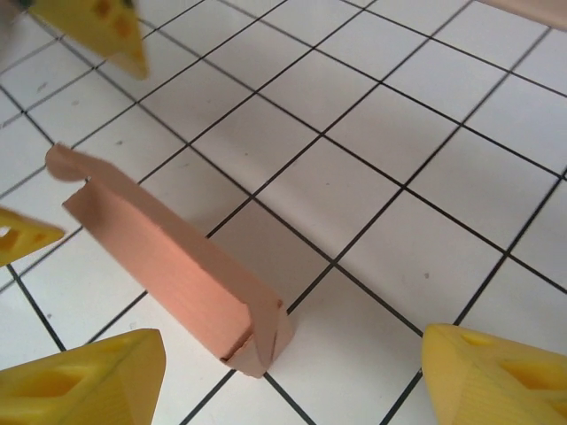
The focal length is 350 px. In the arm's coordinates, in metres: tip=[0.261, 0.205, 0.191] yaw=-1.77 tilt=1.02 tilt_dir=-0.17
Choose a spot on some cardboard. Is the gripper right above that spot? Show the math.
Cardboard: pixel (221, 303)
Spot straight below the gripper: (305, 399)
Error right in the picture ≈ -0.038 m
Error up in the picture ≈ 0.037 m
Picture right, in the arm's axes = (cos(yaw), sin(yaw)) = (cos(-1.77), sin(-1.77)) = (-0.198, -0.980)
Picture up, in the arm's axes = (-sin(yaw), cos(yaw)) = (0.980, -0.198)
Move = error right * picture right + error up * picture up = -0.038 * (-0.198, -0.980) + 0.037 * (0.980, -0.198) = (0.044, 0.030) m
New position = tip + move = (0.261, 0.205) + (0.044, 0.030) = (0.305, 0.235) m
Distance to move = sqrt(0.044^2 + 0.030^2) = 0.053 m
Lined up (within 0.02 m)? 0.053 >= 0.02, so no
